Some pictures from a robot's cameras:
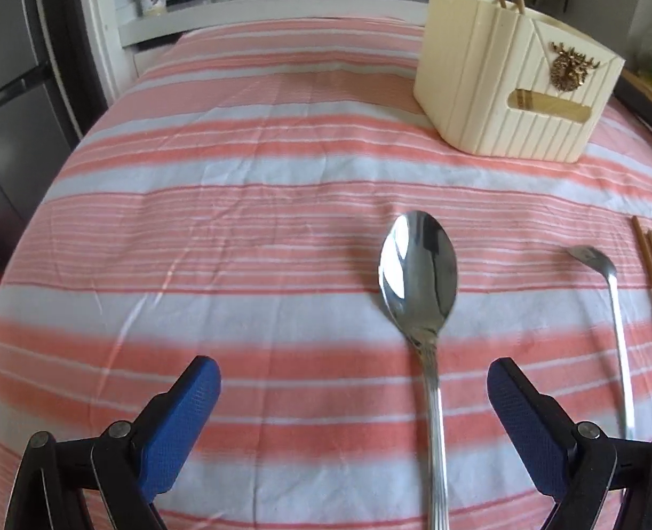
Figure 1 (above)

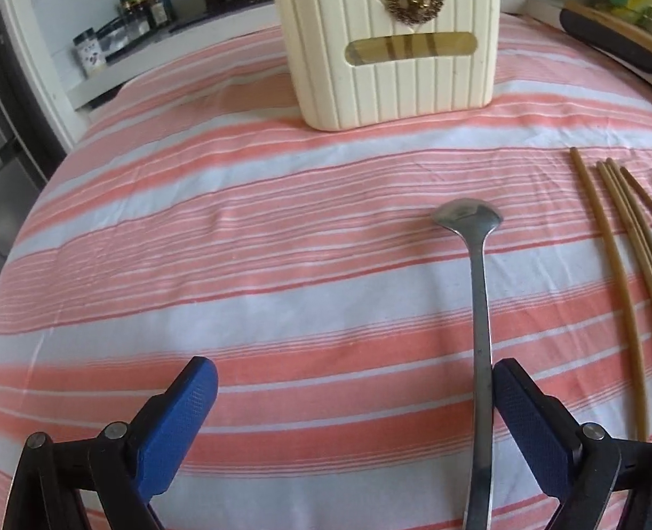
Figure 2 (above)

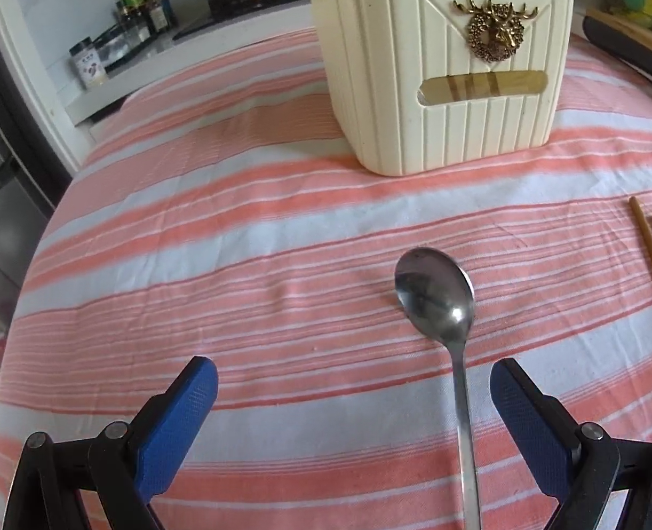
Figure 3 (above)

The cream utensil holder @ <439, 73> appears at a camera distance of 150mm.
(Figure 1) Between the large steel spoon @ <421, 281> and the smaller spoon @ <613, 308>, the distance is 142mm.
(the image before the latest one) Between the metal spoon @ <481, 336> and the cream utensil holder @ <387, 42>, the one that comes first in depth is the metal spoon.
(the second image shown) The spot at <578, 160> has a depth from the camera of 170mm.
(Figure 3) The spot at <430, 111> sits 169mm from the camera.
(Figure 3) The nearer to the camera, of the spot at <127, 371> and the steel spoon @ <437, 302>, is the steel spoon @ <437, 302>.
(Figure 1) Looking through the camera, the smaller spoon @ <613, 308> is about 153mm away.
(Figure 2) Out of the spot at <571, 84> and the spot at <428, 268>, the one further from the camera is the spot at <571, 84>.
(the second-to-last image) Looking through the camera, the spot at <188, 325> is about 149mm away.
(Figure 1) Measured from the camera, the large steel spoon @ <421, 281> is 154mm away.
